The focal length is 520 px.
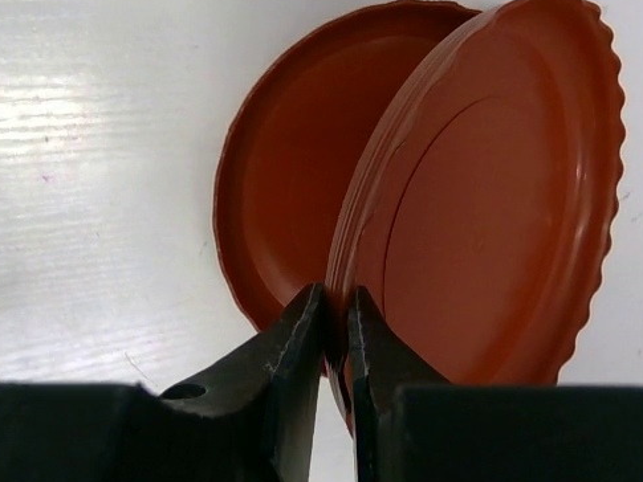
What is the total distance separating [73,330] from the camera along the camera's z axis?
0.221 meters

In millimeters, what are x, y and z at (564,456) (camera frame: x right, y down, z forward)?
(14, 13, 30)

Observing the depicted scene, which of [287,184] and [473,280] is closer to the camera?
[473,280]

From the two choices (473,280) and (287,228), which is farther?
(287,228)

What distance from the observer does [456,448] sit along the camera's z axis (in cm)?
3.1

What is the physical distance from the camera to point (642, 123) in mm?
268

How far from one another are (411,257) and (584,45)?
11.0cm

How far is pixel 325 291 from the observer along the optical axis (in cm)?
13.9

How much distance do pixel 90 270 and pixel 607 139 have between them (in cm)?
22.4

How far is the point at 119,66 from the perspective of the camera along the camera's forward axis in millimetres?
196

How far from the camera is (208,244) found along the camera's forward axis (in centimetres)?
22.5

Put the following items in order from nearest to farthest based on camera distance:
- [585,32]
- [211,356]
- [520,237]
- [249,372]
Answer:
[249,372] < [585,32] < [520,237] < [211,356]

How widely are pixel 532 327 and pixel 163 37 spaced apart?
193 mm

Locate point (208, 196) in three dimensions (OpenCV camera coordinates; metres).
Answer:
(-0.047, -0.019, 0.219)

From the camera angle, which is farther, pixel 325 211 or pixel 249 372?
pixel 325 211

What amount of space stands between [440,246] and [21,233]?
0.520 feet

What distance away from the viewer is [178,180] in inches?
8.43

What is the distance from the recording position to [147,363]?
0.767ft

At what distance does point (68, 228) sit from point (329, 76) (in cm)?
12.0

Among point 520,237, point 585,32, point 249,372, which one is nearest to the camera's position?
point 249,372

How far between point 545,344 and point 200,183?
6.49 inches

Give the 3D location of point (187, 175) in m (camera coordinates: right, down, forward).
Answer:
(-0.054, -0.027, 0.214)

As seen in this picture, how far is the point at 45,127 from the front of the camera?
19.6 cm
